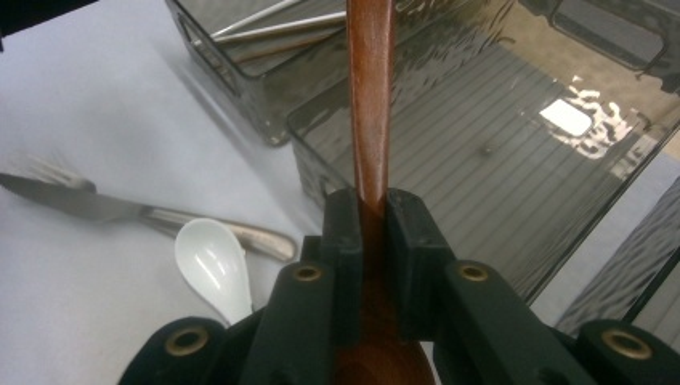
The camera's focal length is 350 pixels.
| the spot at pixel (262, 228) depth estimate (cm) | 24.6 |
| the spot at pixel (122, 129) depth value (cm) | 29.6 |
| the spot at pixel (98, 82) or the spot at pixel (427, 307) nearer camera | spot at pixel (427, 307) |
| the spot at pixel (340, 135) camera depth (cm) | 25.6 |
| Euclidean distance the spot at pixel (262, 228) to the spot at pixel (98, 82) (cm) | 22.6 |
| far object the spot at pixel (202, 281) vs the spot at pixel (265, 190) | spot at pixel (265, 190) |
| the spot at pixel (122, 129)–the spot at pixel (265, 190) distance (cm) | 14.3 |
